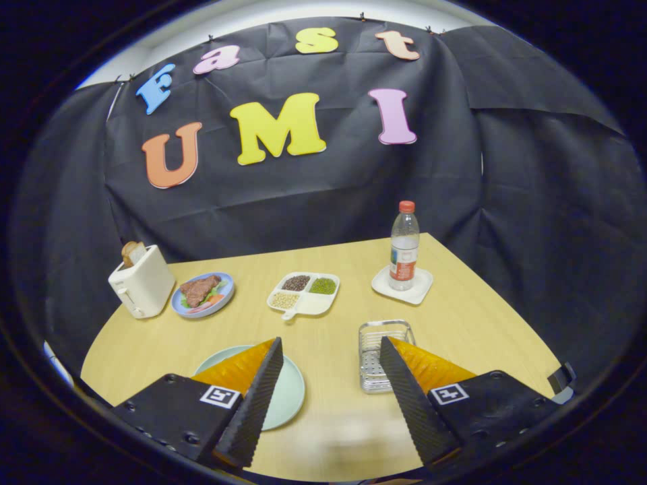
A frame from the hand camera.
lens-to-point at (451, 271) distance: 50 cm
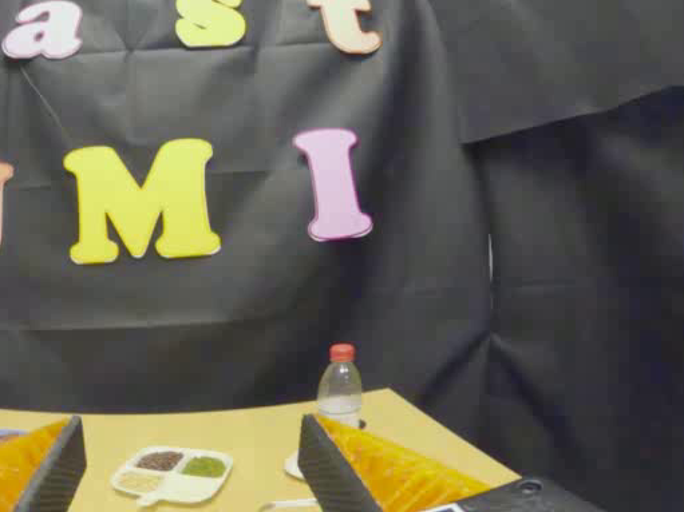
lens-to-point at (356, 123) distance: 106 cm
